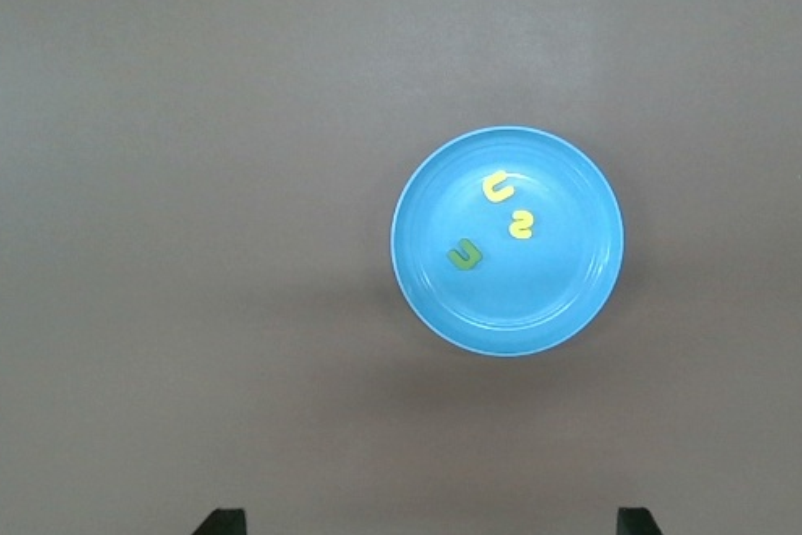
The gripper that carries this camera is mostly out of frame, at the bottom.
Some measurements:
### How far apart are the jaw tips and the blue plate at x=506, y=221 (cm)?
40.1 cm

